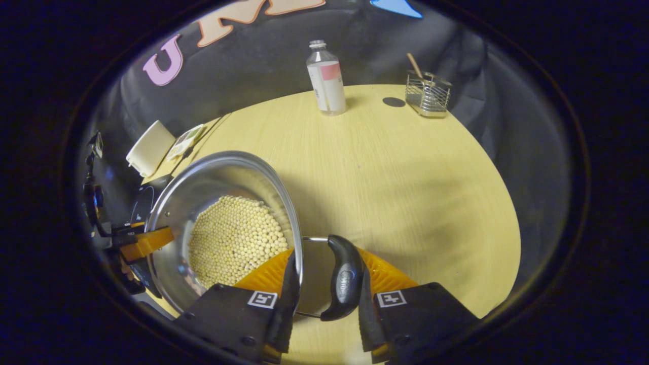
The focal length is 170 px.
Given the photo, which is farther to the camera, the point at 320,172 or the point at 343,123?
the point at 343,123

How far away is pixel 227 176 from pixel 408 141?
0.299 metres

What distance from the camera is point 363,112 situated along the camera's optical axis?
1.043ft

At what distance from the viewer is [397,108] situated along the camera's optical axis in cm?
31.5

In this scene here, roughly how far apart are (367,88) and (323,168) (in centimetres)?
35.7

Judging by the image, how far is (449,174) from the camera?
20.4cm

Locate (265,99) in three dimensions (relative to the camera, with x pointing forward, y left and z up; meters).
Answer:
(0.437, 0.198, 0.329)

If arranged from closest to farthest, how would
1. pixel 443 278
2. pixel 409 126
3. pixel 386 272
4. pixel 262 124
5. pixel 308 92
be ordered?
pixel 386 272, pixel 443 278, pixel 409 126, pixel 262 124, pixel 308 92

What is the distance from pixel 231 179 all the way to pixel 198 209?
0.106 m

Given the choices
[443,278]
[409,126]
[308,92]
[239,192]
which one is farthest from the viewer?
[308,92]

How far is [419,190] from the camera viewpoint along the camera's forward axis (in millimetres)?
201

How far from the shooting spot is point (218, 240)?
0.194 metres

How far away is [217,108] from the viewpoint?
41.8 cm

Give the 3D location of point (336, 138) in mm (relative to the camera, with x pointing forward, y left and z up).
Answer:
(281, -20, 101)

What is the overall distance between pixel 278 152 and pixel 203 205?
0.579 feet

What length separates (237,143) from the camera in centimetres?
33.2

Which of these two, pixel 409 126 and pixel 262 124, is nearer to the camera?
pixel 409 126

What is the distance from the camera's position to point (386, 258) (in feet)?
0.529

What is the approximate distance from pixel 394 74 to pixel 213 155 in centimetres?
54.8

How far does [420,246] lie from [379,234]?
2.25 inches

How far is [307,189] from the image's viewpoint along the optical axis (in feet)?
0.757

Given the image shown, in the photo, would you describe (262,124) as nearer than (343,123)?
No

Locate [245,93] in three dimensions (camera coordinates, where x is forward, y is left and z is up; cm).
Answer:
(39.6, 26.3, 34.9)
